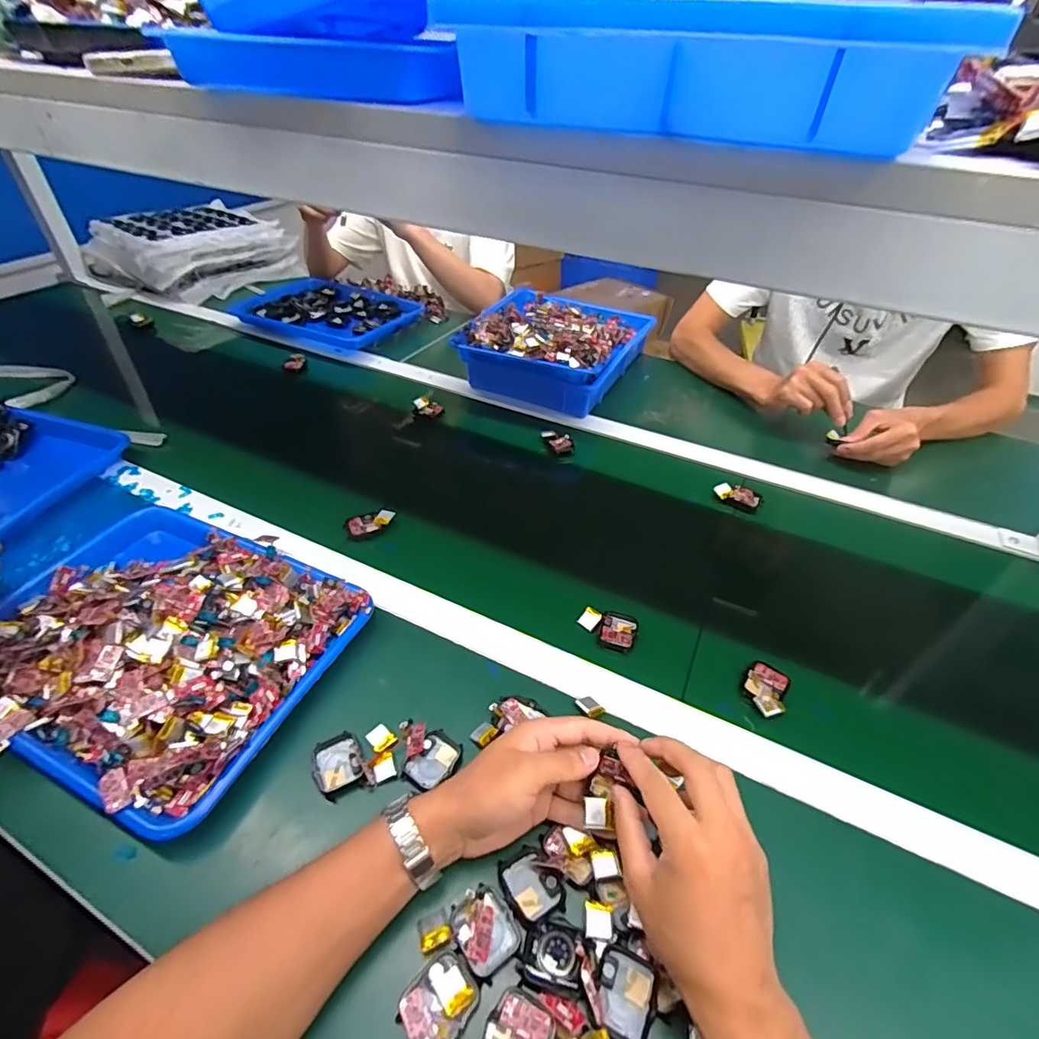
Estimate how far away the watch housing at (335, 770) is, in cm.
43.2
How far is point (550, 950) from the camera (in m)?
0.338
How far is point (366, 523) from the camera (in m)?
0.638
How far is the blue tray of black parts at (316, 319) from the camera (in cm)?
103.5
